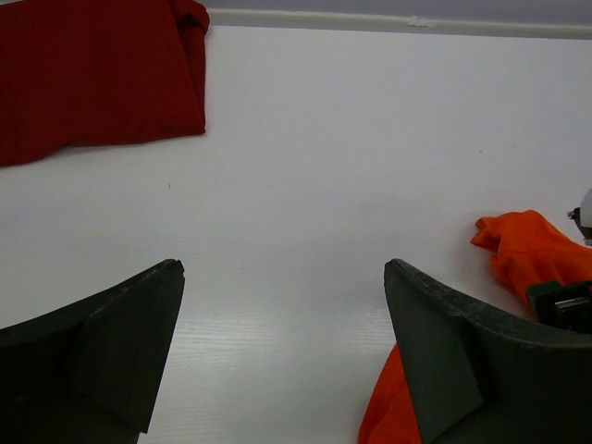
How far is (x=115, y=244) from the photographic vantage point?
1.191 ft

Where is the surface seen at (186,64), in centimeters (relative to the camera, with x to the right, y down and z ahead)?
(-12.9, -18.7, 41.2)

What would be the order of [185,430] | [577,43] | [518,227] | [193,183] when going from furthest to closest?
[577,43] → [193,183] → [518,227] → [185,430]

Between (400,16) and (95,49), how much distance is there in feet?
1.32

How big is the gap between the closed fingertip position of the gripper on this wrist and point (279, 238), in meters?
0.23

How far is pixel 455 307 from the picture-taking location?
0.09m

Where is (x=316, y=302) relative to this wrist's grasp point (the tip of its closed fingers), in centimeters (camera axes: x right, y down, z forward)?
(2.4, 5.8, 20.4)

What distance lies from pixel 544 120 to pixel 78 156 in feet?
1.84

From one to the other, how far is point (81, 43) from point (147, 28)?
0.08 metres

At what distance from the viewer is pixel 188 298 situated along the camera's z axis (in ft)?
1.14

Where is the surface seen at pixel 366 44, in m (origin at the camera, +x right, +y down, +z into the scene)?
(0.091, -0.244, 0.480)

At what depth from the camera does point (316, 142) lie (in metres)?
0.42

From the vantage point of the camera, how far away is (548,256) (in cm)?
31.8

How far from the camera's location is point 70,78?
1.301 feet

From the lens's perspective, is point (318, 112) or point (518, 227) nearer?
point (518, 227)

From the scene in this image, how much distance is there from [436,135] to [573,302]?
10.54 inches

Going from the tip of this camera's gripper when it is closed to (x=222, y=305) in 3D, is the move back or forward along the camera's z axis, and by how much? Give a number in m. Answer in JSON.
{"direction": "forward", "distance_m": 0.198}

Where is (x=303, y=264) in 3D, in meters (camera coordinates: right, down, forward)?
(0.005, 0.037, 0.367)

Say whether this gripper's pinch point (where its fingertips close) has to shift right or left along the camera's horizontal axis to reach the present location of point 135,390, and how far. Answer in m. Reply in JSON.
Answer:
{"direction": "left", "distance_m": 0.043}

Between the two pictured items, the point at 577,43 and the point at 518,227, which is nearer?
the point at 518,227

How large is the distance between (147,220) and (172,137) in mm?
102

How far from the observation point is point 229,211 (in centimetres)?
38.3

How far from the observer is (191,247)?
14.45 inches

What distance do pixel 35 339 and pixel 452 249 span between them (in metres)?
0.38

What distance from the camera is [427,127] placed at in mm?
438

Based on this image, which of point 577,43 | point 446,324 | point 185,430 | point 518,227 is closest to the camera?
point 446,324

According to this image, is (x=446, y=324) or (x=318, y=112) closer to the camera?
(x=446, y=324)
